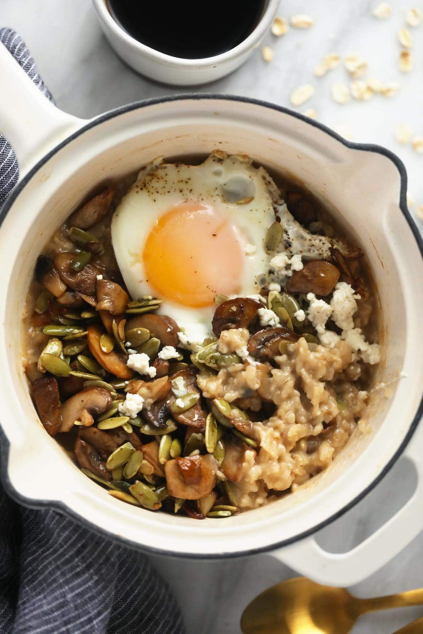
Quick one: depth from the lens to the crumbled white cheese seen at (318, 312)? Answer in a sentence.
It's roughly 334 millimetres from the lens.
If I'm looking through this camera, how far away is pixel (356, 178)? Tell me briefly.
317 millimetres from the camera.
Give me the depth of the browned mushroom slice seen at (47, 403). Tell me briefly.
Estimated at 322 millimetres.
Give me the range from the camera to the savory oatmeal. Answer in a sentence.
That's 340 millimetres.
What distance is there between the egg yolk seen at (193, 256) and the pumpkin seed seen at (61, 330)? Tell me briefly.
Straight line: 59 millimetres.
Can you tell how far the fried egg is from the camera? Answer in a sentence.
I'd say 340 millimetres.
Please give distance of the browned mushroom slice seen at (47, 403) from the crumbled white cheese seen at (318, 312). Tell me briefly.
Straight line: 108 millimetres.
